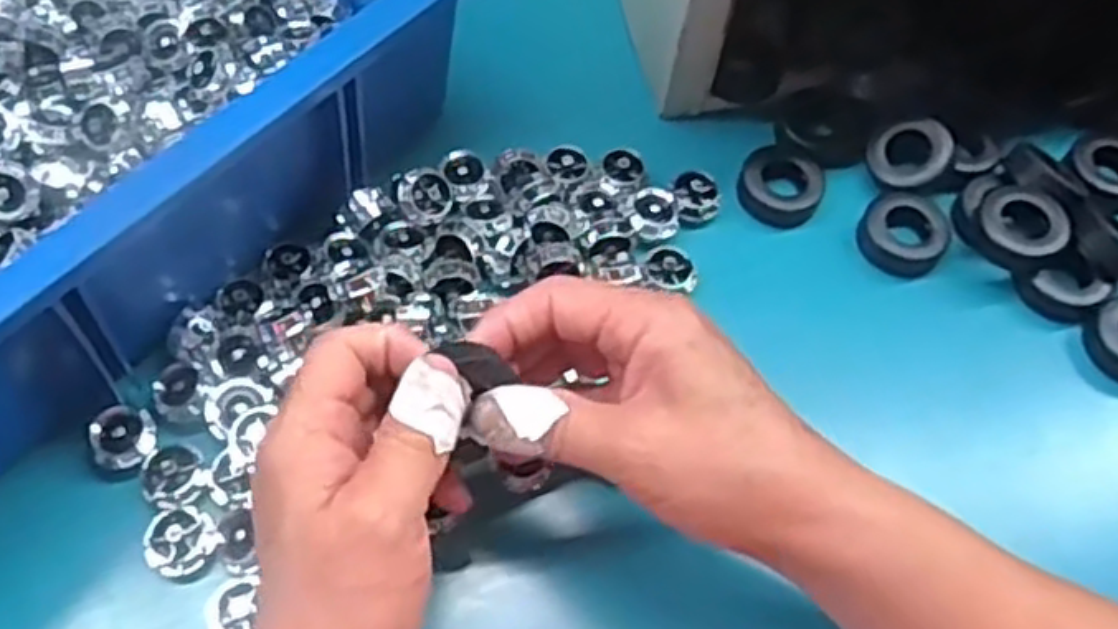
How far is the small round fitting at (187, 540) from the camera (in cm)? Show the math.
Opposite edges: (143, 542), (222, 542)
True size ≈ 2.9 cm
Apparent size = 222 - 143 = 79 px
Focal length ≈ 1040 px
Depth = focal length × true size / apparent size = 1040 × 2.9 / 79 = 38.2 cm
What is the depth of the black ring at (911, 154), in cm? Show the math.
Opposite edges: (865, 153), (955, 153)
True size ≈ 4.1 cm
Apparent size = 955 - 865 = 90 px
Depth = focal length × true size / apparent size = 1040 × 4.1 / 90 = 47.4 cm
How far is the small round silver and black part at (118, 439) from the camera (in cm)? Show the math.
Opposite edges: (122, 404), (122, 474)
True size ≈ 2.7 cm
Apparent size = 474 - 404 = 70 px
Depth = focal length × true size / apparent size = 1040 × 2.7 / 70 = 40.1 cm
